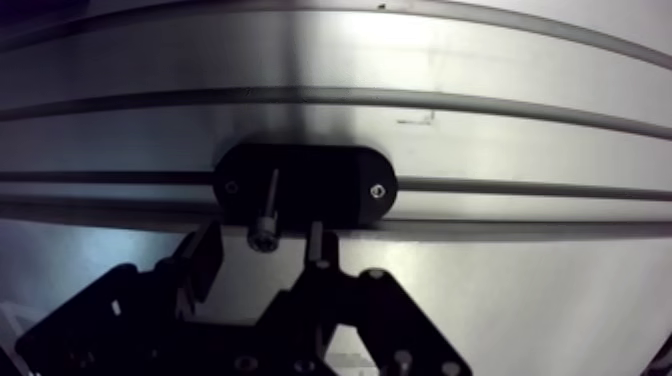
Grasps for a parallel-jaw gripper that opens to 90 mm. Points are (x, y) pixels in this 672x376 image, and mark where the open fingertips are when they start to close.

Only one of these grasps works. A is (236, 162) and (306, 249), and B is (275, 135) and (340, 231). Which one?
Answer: A

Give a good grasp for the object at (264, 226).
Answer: [[238, 196], [304, 218]]

